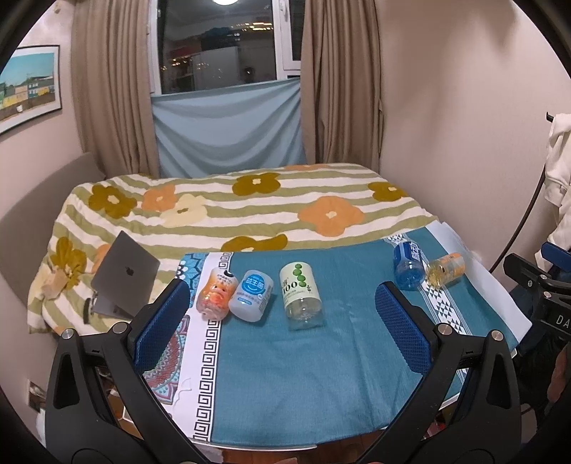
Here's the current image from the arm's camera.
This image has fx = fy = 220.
Query: If I tell someone to run a cable straight from the camera to one object, which needs less cable, the yellow-orange cup at pixel <444, 270> or the grey laptop?
Result: the yellow-orange cup
Query: A bar sliding in from the left side of the image would reach which one last, the grey laptop or the blue cup at pixel <409, 264>?
Result: the blue cup
Query: Horizontally in the camera view, the space between the white-and-blue cup at pixel <252, 296> and the blue cup at pixel <409, 264> lies on which side of the blue cup at pixel <409, 264>, left or right?
Result: left
Query: Sliding the camera sideways to get the grey laptop out of the shot quickest, which way should it move, left or right?
Result: right
